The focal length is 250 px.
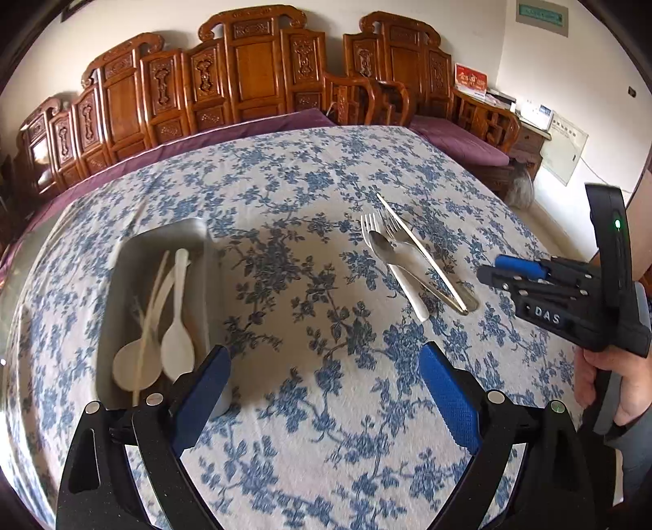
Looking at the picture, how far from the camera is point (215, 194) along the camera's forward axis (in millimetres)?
379

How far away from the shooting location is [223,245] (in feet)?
0.987

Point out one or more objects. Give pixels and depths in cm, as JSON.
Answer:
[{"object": "metal spoon", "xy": [381, 246], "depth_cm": 27.5}, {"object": "tablecloth", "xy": [309, 171], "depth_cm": 42.1}, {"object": "grey metal tray", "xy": [135, 244], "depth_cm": 24.0}, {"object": "pale chopstick", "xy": [419, 248], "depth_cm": 28.6}]

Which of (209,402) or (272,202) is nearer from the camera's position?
(209,402)

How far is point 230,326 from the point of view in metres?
0.233

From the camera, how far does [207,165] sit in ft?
1.485

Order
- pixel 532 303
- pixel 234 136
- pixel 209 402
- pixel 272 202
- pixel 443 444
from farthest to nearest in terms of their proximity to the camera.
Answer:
pixel 234 136 → pixel 272 202 → pixel 443 444 → pixel 532 303 → pixel 209 402

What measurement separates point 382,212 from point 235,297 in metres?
0.232

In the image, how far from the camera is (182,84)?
0.772 meters

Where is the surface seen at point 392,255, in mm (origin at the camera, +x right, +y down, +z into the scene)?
(77, -25, 283)

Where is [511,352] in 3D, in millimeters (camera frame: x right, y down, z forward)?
(206, 83, 213)

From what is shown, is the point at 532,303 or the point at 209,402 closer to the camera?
the point at 209,402

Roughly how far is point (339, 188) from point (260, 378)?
0.305 meters

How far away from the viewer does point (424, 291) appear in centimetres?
26.4

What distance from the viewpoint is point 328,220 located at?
334 millimetres

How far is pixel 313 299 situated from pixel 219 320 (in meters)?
0.096

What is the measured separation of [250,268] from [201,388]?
0.685ft

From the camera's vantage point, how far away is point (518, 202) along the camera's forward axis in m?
1.265
